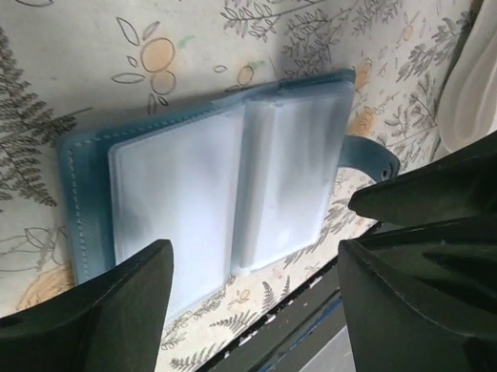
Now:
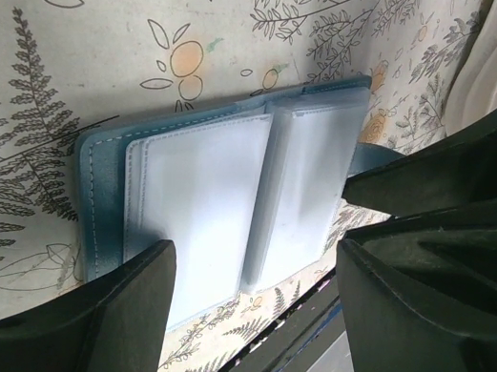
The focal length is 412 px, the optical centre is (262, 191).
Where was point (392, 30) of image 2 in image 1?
[374, 29]
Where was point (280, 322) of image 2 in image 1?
[271, 317]
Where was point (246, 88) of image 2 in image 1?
[221, 84]
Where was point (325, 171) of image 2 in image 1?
[305, 165]
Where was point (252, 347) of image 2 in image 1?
[241, 340]
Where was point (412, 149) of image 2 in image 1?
[404, 148]
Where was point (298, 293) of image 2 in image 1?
[288, 288]
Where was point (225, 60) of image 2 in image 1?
[197, 57]
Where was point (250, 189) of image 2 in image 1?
[231, 181]
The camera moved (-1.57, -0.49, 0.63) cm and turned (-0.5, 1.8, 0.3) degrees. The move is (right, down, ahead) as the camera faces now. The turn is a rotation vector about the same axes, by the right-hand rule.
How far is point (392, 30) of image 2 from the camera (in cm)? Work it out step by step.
Match in image 1: (374, 29)
Lens distortion: small
Without the rotation = (374, 29) rotated by (0.5, -1.8, -0.3) degrees = (360, 26)
Shift in x = 360 - 392 = -32 px
Pixels from centre = 360 - 262 = 98 px
Depth = (focal length · move right - pixels from centre · move ahead) / shift = (412 · (-1.57) - 98 · 0.63) / (-32) = (-646.84 - 61.74) / (-32) = -708.58 / (-32) = 22.1 cm
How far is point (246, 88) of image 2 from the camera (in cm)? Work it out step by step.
Match in image 1: (221, 84)
Lens distortion: small
Without the rotation = (221, 84) rotated by (0.5, -1.8, -0.3) degrees = (207, 80)
Shift in x = 207 - 246 = -39 px
Pixels from centre = 207 - 262 = -55 px
Depth = (focal length · move right - pixels from centre · move ahead) / shift = (412 · (-1.57) - (-55) · 0.63) / (-39) = (-646.84 - (-34.65)) / (-39) = -612.19 / (-39) = 15.7 cm
